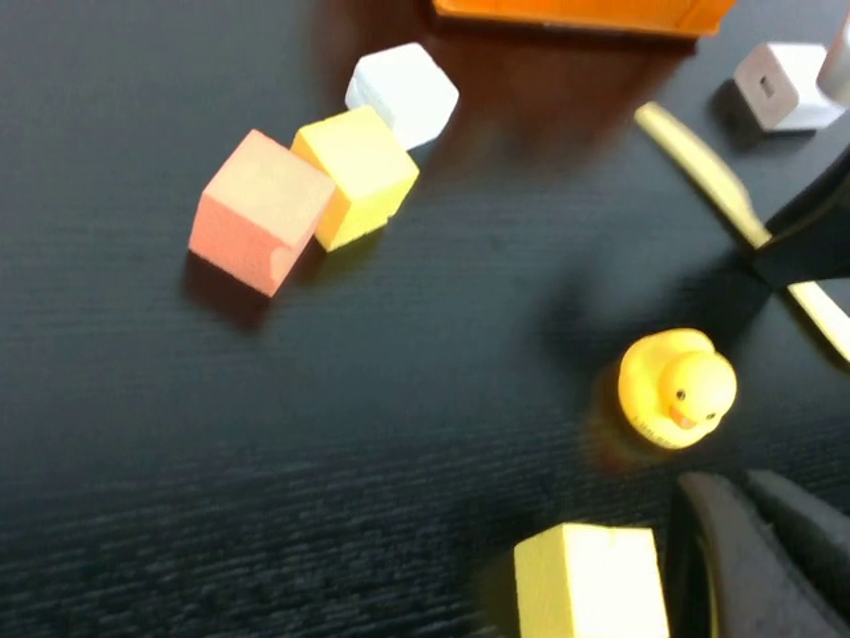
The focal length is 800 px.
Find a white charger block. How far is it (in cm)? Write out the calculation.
Location: (784, 83)
Edges: (772, 43), (801, 132)
Size in the image = sqrt((801 - 772)**2 + (132 - 43)**2) = 94 px
Real size ~ 5.8 cm
Depth = focal length * real size / size in the image = 800 * 5.8 / 94 = 49.4 cm
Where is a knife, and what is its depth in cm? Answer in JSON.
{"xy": [697, 165], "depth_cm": 46.0}
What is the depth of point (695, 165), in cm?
45.9
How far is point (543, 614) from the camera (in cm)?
27.6
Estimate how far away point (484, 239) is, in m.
0.371
